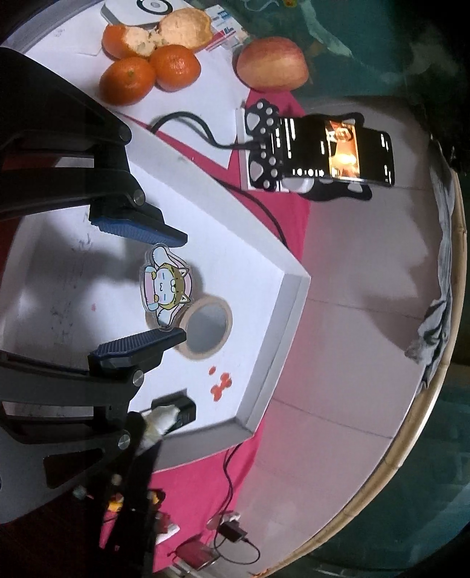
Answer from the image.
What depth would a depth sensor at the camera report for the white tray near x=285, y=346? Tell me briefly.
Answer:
12 inches.
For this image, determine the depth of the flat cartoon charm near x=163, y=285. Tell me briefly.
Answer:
That's 4 inches.
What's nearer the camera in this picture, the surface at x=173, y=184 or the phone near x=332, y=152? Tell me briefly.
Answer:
The surface at x=173, y=184 is in front.
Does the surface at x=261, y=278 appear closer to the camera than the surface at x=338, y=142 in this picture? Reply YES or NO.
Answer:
NO
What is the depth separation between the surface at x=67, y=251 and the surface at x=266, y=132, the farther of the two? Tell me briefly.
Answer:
My estimate is 3 inches.
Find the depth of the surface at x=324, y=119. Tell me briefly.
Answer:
Looks like 7 inches.
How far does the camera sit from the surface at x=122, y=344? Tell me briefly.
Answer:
Depth: 3 inches.
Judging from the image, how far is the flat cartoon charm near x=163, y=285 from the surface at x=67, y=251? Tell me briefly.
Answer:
Roughly 3 inches in a straight line.
